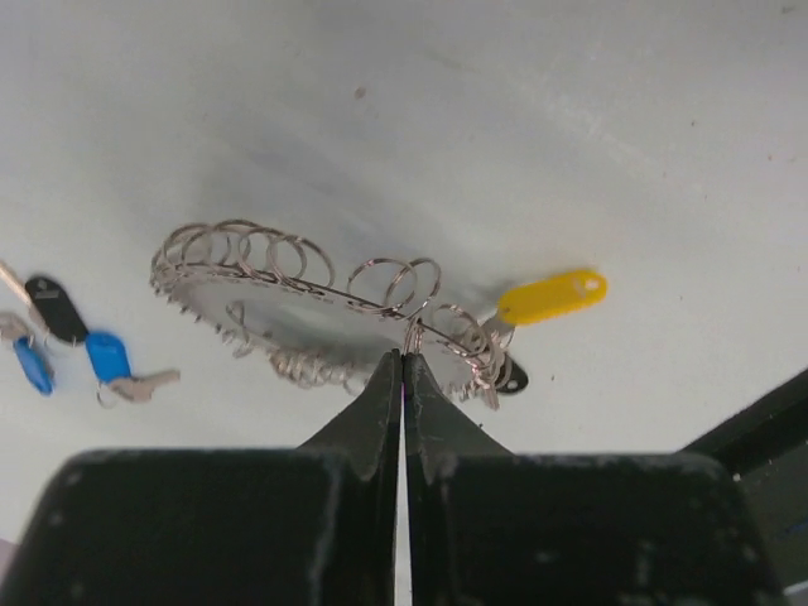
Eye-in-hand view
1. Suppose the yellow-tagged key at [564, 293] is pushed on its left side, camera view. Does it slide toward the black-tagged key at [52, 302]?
no
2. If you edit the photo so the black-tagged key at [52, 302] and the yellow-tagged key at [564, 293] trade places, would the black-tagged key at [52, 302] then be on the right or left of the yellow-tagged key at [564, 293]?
right
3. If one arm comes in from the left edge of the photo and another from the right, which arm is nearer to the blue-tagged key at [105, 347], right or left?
left
